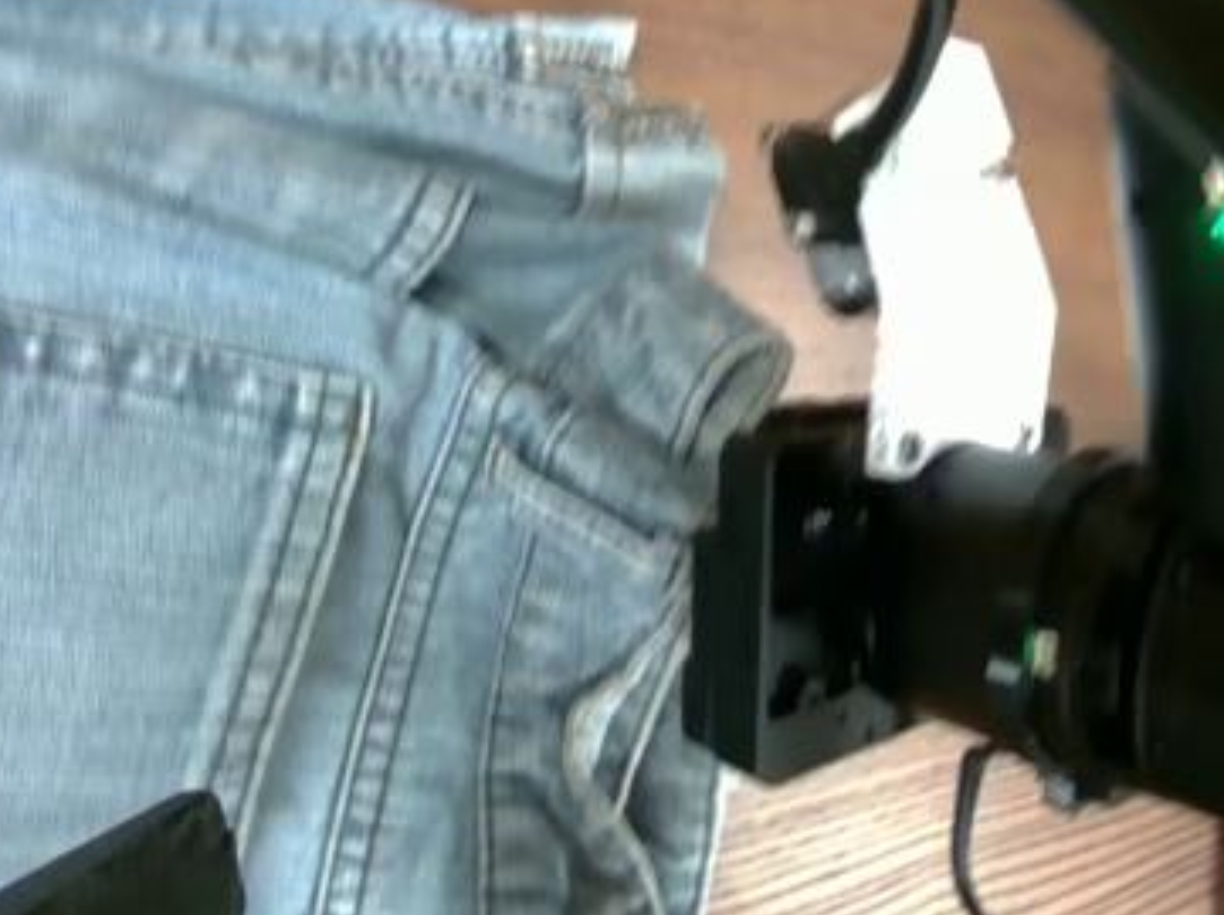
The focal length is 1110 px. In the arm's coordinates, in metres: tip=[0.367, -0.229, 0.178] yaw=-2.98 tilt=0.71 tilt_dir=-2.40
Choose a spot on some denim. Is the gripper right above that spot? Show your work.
Denim: at (225, 360)
Where the gripper would land: (276, 542)
Offset right in the picture ≈ -0.010 m
Offset up in the picture ≈ 0.041 m
Picture right, in the arm's axes = (cos(yaw), sin(yaw)) = (cos(-2.98), sin(-2.98)) = (-0.987, -0.161)
Picture up, in the arm's axes = (-sin(yaw), cos(yaw)) = (0.161, -0.987)
Move = offset right × picture right + offset up × picture up = -0.010 × (-0.987, -0.161) + 0.041 × (0.161, -0.987) = (0.016, -0.039) m
Target = tip + move = (0.367, -0.229) + (0.016, -0.039) = (0.383, -0.268) m
Distance to move = √(0.016² + (-0.039)²) = 0.042 m
Lined up (within 0.02 m)? 0.042 ≥ 0.02, so no
